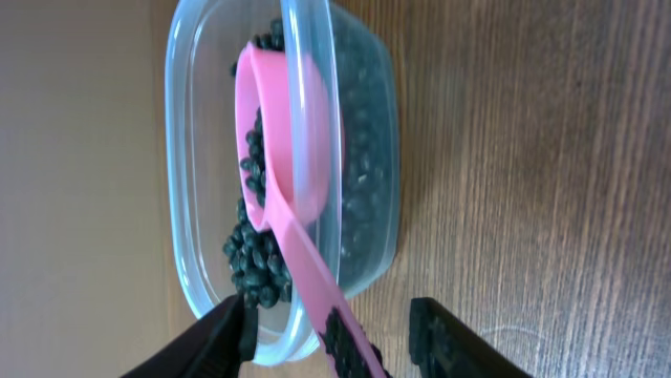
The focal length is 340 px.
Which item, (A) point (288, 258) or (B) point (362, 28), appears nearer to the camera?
(A) point (288, 258)

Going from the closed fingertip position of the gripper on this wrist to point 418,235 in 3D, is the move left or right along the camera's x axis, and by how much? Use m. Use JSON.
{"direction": "right", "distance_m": 0.041}

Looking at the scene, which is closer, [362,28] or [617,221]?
[617,221]

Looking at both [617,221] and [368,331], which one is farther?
[368,331]

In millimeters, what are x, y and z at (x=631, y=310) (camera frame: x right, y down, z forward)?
(92, 37, 104)

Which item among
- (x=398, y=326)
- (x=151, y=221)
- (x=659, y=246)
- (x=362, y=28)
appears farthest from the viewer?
(x=151, y=221)

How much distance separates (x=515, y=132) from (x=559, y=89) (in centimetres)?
1.9

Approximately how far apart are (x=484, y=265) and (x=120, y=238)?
1.390ft

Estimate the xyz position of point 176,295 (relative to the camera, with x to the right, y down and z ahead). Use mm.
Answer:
(-192, 132, 417)

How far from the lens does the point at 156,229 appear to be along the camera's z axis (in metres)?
0.441

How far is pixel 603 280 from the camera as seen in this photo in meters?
0.108

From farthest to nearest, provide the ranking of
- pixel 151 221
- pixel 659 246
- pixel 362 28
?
1. pixel 151 221
2. pixel 362 28
3. pixel 659 246

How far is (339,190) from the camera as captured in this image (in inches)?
4.03

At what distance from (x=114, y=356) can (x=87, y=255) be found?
131mm

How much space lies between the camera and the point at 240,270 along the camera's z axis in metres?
0.174

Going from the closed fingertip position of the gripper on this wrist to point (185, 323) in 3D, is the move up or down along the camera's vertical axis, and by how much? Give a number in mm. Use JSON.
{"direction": "down", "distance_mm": 126}

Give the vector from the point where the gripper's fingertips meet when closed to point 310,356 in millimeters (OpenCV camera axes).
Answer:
(-14, 76, 130)

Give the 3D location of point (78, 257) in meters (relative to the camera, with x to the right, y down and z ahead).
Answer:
(-0.289, 0.079, 0.383)

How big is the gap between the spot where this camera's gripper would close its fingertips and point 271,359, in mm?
43

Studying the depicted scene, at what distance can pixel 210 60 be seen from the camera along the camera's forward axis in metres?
0.179

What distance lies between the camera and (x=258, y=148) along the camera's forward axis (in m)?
0.162

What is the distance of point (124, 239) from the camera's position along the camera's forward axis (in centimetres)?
41.5

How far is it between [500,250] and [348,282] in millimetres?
61

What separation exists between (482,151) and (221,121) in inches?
5.37

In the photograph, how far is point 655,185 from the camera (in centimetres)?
9.8

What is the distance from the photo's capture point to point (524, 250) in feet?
0.410
